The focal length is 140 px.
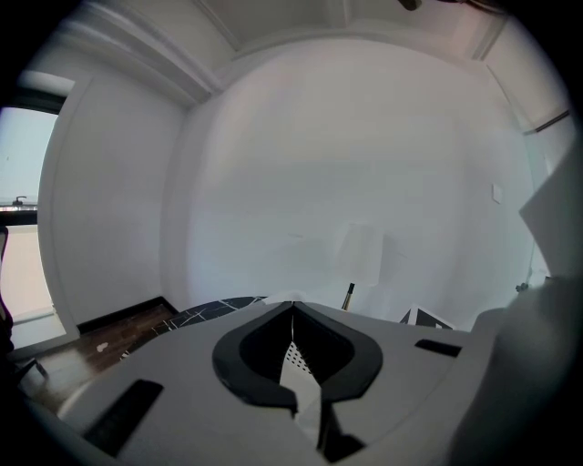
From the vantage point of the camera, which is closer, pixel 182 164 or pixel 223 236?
pixel 223 236

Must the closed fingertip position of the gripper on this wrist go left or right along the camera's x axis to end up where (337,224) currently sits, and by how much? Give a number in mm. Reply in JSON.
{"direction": "right", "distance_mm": 181}

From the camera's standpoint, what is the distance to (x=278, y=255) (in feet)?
2.075

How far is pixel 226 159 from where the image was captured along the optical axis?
704 mm

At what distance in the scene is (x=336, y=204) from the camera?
1.783 feet

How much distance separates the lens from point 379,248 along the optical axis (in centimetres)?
41.1

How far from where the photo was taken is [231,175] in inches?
27.34

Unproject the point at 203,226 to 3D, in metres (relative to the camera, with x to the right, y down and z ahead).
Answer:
(-0.553, -0.045, 0.782)

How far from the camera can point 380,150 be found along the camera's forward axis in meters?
0.471

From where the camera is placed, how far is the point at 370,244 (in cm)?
42.2

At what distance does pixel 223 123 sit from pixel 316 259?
1.013m

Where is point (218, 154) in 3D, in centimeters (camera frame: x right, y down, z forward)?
(-45.1, -48.9, 72.3)

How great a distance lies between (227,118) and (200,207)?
2.023 feet

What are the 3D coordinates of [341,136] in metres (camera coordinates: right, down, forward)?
(0.220, -0.431, 0.515)

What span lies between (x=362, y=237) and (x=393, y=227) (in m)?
0.184

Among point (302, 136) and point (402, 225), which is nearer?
point (402, 225)

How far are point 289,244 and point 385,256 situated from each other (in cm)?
41.6

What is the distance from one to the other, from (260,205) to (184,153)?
87.7cm

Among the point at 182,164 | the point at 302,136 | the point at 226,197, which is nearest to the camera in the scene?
the point at 302,136

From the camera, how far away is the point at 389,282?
49.2 centimetres

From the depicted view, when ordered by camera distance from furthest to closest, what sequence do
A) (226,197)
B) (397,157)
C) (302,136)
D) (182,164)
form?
(182,164), (226,197), (302,136), (397,157)

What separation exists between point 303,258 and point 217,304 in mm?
404

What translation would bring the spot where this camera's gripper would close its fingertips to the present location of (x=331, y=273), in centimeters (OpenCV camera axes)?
(16.2, 11.9, 45.1)

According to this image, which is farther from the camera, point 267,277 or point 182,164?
point 182,164

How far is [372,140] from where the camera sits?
47.7 centimetres

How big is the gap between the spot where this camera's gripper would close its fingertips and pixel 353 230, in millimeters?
408

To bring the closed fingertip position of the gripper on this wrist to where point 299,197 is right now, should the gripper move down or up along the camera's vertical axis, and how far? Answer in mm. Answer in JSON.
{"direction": "up", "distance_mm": 208}
